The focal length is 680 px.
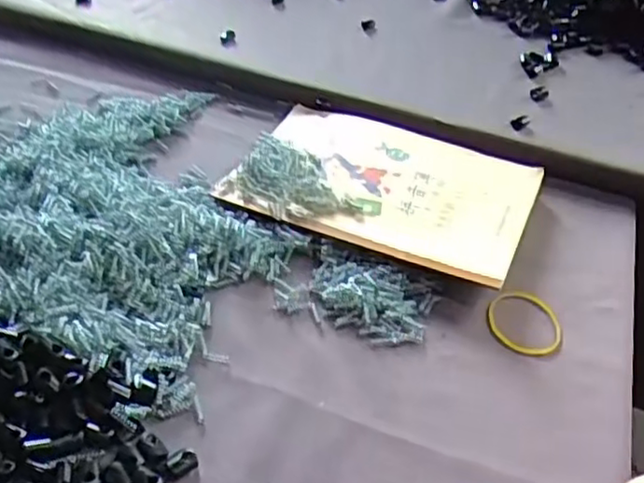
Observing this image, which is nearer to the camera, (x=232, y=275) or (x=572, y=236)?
(x=232, y=275)

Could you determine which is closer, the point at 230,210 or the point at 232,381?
the point at 232,381

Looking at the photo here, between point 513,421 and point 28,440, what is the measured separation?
24.9 cm

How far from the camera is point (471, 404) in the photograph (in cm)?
37.9

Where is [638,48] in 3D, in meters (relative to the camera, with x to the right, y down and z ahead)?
(0.317, -0.194, 0.683)

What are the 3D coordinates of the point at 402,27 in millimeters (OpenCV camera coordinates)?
(85, -224, 716)

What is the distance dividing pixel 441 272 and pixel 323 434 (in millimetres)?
136

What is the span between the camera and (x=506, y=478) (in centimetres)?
34.9

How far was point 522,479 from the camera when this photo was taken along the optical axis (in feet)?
1.15

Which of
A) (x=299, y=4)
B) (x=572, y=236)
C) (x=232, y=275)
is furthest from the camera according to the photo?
(x=299, y=4)

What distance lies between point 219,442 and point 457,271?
183 millimetres

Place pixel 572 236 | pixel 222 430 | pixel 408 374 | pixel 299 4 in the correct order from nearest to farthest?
pixel 222 430
pixel 408 374
pixel 572 236
pixel 299 4

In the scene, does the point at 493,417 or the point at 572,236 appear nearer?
the point at 493,417

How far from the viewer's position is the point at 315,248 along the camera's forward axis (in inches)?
17.93

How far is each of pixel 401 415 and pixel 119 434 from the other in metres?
0.15

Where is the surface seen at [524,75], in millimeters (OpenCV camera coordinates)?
(191, -158, 646)

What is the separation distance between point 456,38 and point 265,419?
0.50 meters

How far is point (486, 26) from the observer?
0.73 meters

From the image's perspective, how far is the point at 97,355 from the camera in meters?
0.36

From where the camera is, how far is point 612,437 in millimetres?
363

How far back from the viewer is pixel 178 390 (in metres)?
0.36

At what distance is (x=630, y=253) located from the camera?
0.48 meters

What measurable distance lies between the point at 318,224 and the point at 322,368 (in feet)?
0.37
